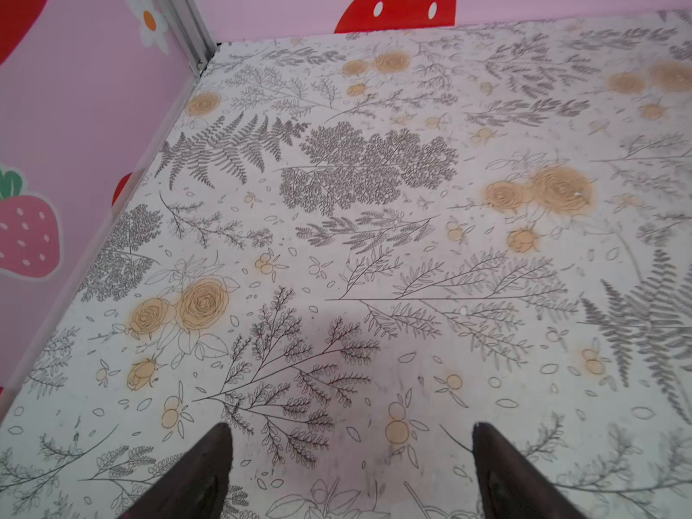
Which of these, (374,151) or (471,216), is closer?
(471,216)

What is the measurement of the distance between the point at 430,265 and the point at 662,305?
0.137 metres

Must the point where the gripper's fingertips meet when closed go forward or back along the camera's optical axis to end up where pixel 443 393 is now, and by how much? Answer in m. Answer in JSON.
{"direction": "forward", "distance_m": 0.071}

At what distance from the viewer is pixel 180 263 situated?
9.38 inches

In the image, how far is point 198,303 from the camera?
0.712 feet

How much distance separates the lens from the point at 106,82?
0.328 meters

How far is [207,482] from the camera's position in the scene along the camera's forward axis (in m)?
0.076

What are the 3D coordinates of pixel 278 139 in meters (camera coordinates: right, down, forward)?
(-0.067, -0.110, 0.296)

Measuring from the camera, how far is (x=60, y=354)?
0.213 meters

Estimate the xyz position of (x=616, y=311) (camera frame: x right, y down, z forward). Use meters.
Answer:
(0.165, 0.030, 0.170)

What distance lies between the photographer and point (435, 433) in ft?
0.505

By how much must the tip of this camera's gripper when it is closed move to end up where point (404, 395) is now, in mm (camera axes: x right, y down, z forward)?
(32, 19, 74)

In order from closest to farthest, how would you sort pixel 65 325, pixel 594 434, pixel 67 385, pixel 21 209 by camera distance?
pixel 594 434
pixel 67 385
pixel 65 325
pixel 21 209

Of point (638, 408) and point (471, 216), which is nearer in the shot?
point (638, 408)

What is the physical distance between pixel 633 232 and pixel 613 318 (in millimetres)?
66

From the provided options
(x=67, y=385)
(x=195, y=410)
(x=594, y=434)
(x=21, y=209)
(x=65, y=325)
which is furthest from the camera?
(x=21, y=209)

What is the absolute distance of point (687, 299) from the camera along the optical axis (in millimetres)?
167

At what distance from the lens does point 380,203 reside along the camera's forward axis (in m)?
0.238

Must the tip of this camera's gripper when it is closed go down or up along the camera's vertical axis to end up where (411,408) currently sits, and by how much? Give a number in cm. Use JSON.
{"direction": "down", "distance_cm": 2.5}

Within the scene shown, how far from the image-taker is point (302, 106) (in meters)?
0.318

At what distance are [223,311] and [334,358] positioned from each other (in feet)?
0.290

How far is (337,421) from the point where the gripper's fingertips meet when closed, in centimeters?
8.0

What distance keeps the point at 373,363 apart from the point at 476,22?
42.2 centimetres

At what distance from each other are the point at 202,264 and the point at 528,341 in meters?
0.237

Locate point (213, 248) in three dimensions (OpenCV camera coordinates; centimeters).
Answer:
(-10.8, -0.8, 24.1)

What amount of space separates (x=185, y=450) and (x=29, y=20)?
35.8 cm

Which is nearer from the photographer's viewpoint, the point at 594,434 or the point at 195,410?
the point at 594,434
